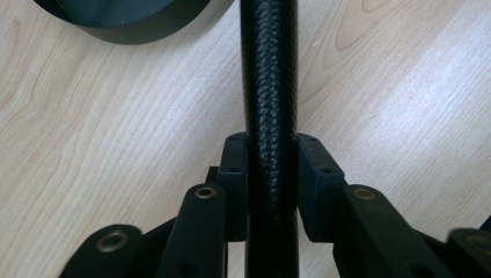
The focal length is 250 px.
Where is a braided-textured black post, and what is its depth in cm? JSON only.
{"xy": [268, 15], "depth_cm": 9.1}
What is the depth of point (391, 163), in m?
0.17
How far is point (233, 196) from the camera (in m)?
0.08
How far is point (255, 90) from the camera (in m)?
0.09
